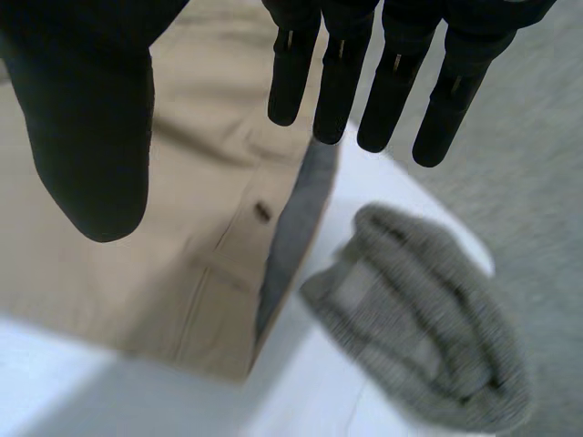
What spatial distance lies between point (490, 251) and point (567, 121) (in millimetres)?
226

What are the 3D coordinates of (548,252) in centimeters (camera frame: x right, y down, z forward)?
(41.6, 5.9, 56.7)

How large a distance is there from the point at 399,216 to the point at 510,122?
365mm

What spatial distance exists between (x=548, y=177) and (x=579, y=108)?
0.099 m

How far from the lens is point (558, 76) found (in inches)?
18.89

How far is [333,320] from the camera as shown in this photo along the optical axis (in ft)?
0.876

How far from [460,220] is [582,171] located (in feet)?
0.581

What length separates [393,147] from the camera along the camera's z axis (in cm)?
61.0

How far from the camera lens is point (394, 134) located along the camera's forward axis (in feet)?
1.971

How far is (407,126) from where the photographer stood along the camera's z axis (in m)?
0.587

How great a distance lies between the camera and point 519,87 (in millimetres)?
503

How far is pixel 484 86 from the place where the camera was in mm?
521

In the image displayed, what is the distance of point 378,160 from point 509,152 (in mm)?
197

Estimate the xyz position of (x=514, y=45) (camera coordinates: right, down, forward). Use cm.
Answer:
(31.0, -23.4, 48.8)

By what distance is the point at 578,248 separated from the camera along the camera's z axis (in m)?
0.547

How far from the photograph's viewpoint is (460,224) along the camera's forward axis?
599 millimetres

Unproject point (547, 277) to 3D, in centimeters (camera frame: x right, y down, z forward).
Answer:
(42.2, 10.1, 58.0)

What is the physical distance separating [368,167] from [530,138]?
0.244 m
